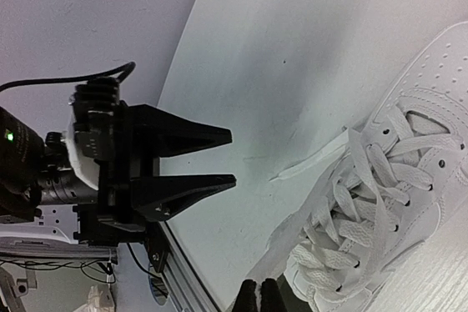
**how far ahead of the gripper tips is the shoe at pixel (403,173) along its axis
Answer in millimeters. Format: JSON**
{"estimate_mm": 46}

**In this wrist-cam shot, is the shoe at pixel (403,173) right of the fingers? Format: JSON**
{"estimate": true}

